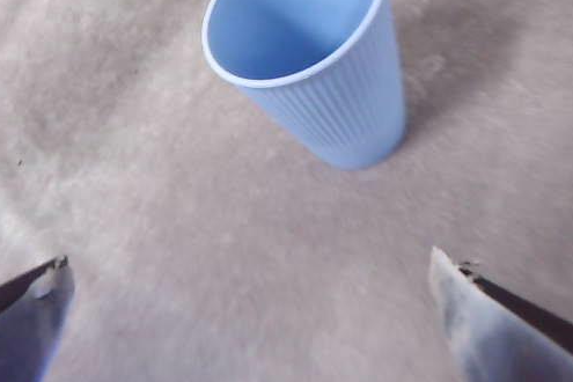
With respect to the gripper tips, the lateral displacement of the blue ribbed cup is 2 cm right.
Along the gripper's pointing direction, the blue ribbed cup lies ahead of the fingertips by 16 cm.
